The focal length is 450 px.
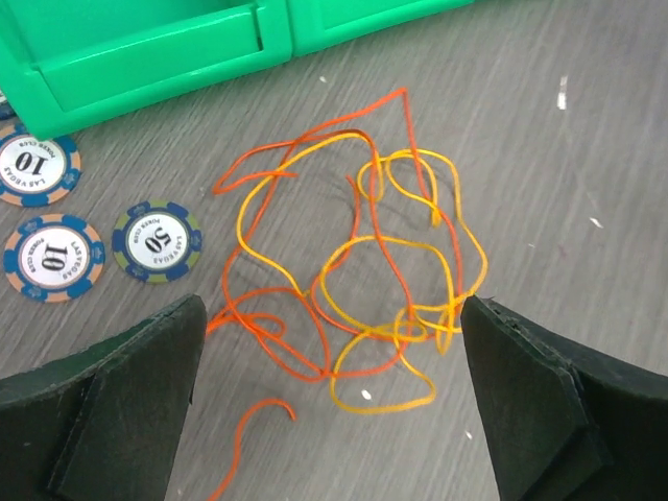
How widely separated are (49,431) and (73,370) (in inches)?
0.75

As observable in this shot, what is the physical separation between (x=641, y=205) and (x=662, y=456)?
0.297 m

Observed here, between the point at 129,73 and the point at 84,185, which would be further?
the point at 84,185

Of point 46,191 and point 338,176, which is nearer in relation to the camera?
point 46,191

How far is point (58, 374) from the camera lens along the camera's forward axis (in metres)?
0.085

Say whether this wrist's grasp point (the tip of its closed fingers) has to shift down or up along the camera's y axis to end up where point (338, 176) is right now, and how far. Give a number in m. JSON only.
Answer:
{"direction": "up", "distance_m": 0.059}

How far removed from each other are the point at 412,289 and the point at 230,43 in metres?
0.152

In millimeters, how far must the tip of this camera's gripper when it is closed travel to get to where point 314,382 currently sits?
90

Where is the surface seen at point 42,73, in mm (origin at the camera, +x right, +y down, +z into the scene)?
(-113, -68, 177)

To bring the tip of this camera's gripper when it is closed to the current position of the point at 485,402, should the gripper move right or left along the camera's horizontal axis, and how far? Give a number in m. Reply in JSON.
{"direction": "right", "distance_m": 0.041}

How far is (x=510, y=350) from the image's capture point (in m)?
0.107

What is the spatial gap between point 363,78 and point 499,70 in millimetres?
95

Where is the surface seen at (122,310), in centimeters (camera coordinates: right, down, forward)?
(-9.7, 2.8, 21.0)

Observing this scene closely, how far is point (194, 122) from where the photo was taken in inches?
9.19

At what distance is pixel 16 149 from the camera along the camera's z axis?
20.9cm

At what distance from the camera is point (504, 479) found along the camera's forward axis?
11.3 cm

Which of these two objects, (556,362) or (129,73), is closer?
(556,362)

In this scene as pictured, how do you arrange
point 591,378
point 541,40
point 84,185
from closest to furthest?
point 591,378, point 84,185, point 541,40

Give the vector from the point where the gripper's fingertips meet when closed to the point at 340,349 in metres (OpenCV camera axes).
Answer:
(0.002, 0.032, 0.082)

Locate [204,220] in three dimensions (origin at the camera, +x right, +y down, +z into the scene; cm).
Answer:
(-6.4, -1.5, 22.6)

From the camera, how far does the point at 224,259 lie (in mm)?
225

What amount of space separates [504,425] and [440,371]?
13.3 centimetres

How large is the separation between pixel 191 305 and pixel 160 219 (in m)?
0.098

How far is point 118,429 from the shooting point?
8.9 centimetres

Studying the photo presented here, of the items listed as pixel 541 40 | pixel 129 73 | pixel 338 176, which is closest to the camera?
pixel 129 73

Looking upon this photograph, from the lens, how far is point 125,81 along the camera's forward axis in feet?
0.632

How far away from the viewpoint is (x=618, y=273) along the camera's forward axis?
0.282 metres
